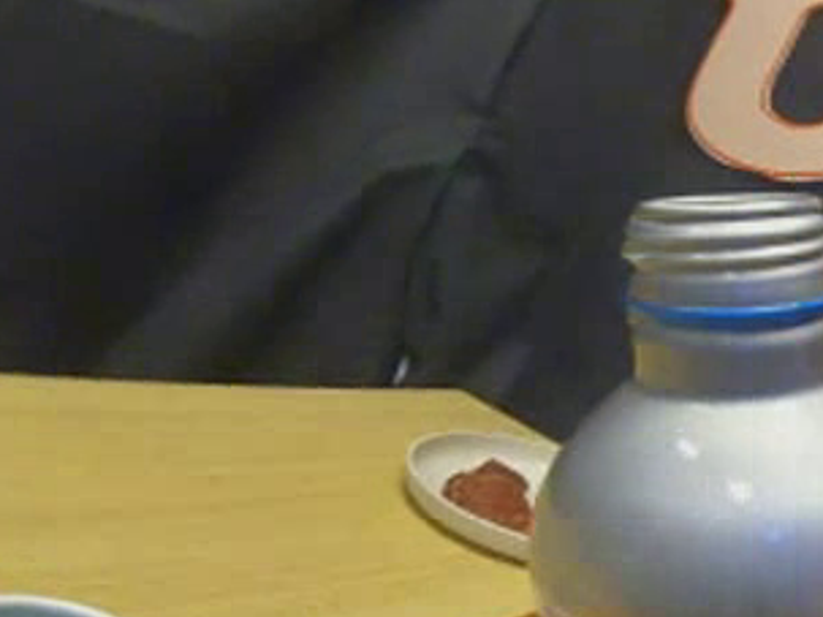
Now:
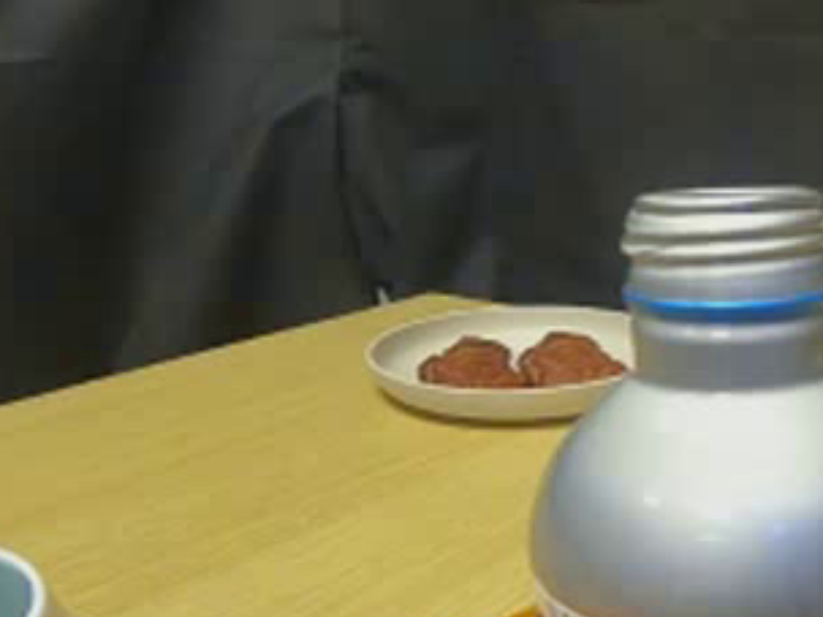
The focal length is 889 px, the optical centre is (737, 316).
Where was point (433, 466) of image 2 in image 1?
[443, 581]
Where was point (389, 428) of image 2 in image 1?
[407, 531]
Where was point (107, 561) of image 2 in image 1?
[124, 591]
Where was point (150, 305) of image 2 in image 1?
[187, 296]
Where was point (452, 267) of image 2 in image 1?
[479, 360]
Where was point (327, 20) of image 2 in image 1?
[476, 93]
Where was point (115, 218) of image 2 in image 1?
[206, 209]
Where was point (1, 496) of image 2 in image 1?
[15, 484]
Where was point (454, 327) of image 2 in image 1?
[486, 447]
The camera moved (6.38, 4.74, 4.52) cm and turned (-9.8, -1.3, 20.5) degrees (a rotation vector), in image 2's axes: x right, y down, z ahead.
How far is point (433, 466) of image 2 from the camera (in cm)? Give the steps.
In image 1: (443, 581)
Lens distortion: too large to triangulate
Estimated depth ≈ 45.0 cm
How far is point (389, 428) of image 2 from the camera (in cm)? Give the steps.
In image 1: (407, 531)
Lens distortion: too large to triangulate
Estimated depth ≈ 49.4 cm
